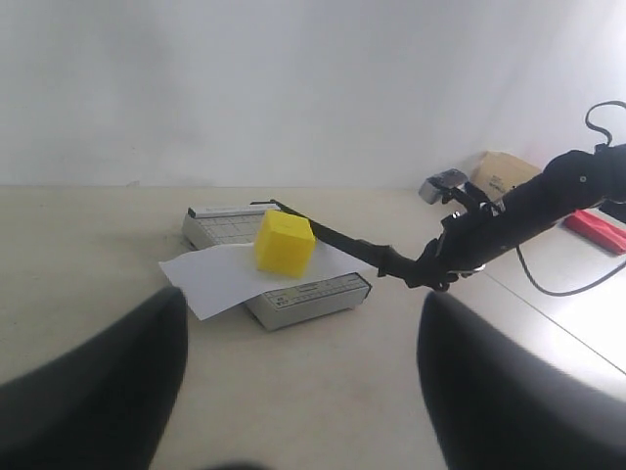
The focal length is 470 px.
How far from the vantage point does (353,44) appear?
0.879 meters

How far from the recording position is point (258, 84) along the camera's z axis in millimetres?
804

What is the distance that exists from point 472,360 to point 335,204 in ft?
2.986

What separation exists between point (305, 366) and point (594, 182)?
0.354 meters

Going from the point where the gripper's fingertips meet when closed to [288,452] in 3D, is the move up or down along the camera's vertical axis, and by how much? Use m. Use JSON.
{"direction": "down", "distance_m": 0.189}

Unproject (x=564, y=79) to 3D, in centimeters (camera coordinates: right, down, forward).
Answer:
(81.1, -42.0, 148.9)

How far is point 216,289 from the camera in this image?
562 mm

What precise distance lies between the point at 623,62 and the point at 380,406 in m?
1.726

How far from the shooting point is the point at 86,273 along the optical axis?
54.8 centimetres

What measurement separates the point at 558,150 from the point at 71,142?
1.701 metres

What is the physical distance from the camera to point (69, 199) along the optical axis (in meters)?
0.672

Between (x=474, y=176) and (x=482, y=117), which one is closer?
(x=482, y=117)

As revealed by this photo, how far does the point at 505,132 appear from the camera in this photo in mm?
1454

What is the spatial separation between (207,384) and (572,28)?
1378 mm

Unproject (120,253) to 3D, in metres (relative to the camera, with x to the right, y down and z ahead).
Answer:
(-0.236, 0.050, 0.603)

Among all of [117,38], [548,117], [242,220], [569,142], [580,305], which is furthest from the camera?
[569,142]

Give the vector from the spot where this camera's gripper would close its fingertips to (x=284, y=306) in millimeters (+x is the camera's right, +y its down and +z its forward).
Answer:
(-26, 82, 438)

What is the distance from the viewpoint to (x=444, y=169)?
1.346m

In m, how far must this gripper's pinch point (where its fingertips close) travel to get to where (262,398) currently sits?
0.392

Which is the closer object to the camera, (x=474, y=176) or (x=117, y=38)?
(x=117, y=38)

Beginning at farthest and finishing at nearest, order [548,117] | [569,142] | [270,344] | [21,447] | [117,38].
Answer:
[569,142]
[548,117]
[117,38]
[270,344]
[21,447]

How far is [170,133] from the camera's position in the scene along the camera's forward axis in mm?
757

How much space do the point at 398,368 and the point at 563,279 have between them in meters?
0.672

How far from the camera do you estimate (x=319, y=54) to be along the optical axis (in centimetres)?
84.4

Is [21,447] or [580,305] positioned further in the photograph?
[580,305]

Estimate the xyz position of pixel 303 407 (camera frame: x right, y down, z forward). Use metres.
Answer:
(-0.002, 0.199, 0.486)

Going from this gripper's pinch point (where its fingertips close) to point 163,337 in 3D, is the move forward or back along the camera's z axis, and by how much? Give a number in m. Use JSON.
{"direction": "back", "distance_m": 0.022}
